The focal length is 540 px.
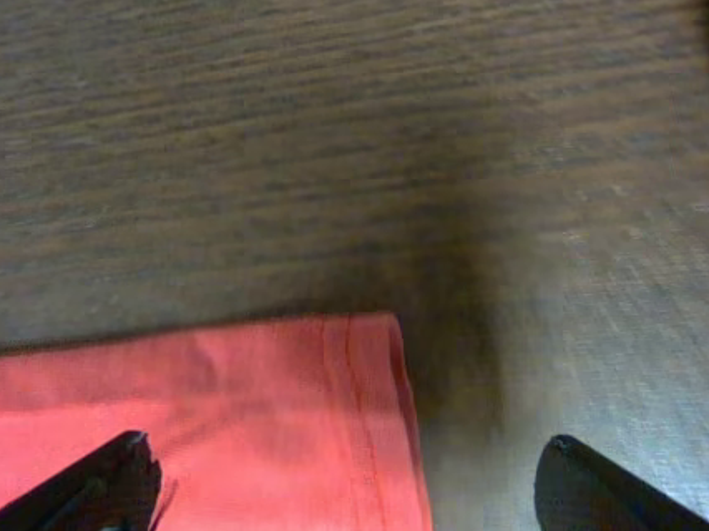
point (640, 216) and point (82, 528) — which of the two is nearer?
point (82, 528)

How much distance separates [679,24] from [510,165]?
43 mm

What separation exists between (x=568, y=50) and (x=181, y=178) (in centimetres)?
8.8

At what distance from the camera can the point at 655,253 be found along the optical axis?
10.9 centimetres

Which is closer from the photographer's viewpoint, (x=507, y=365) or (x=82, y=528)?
(x=82, y=528)

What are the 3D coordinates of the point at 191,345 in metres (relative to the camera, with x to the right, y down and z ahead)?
(-0.038, 0.019, 0.124)

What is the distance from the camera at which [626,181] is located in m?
0.110

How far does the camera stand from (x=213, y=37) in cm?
12.2

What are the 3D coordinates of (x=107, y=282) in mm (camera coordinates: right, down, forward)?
(-59, 4, 127)

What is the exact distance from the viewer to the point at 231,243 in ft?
0.402

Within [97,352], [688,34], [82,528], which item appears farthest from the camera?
[97,352]

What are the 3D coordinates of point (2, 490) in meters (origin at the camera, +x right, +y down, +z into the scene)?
(-0.088, 0.057, 0.133)

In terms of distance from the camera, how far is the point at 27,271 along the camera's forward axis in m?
0.130

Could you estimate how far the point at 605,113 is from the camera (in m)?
0.110

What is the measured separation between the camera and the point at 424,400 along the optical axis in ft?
0.382

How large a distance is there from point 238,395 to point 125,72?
0.080m

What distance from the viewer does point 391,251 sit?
117 mm

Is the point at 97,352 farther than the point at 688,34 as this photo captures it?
Yes

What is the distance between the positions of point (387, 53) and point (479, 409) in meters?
0.079

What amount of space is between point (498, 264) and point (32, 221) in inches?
4.37

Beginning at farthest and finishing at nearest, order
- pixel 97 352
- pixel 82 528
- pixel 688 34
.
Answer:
pixel 97 352, pixel 688 34, pixel 82 528

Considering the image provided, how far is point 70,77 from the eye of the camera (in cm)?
12.8
